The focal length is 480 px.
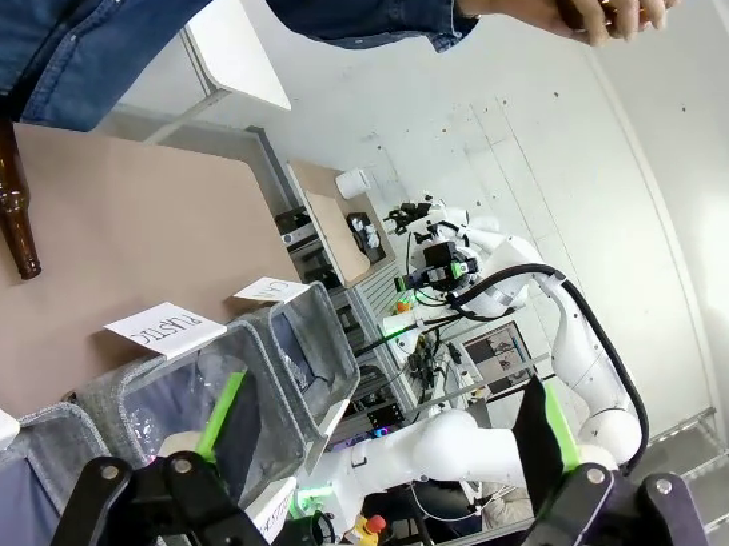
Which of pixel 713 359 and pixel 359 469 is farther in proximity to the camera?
pixel 713 359

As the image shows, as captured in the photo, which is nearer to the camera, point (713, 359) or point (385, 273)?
point (385, 273)

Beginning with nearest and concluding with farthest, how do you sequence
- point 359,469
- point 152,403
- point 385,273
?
point 152,403
point 359,469
point 385,273

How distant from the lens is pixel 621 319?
3157 mm

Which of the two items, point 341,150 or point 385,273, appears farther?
point 341,150

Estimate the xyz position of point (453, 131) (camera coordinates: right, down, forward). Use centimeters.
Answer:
(61.3, -97.2, 320.0)

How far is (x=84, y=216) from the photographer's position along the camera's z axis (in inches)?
22.12

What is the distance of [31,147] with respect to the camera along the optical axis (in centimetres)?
50.3

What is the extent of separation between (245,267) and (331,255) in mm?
1038

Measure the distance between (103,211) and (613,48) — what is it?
289.6 cm

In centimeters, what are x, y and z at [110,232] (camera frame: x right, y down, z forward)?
(-34.8, -5.5, 59.9)

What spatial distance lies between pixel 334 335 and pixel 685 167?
2.478 metres

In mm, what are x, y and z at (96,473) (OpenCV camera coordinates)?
(-57, 43, 86)

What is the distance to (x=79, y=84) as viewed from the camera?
52.7 centimetres

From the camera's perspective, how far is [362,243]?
7.758 feet

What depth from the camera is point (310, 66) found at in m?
3.059

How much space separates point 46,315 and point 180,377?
211 millimetres

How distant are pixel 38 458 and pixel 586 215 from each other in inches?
130.90

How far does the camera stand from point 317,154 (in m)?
3.498

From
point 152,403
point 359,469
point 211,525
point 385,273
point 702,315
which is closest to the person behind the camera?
point 211,525

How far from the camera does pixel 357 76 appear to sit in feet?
10.757

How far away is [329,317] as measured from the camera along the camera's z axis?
3.169 feet

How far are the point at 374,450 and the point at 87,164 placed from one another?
75.6 centimetres
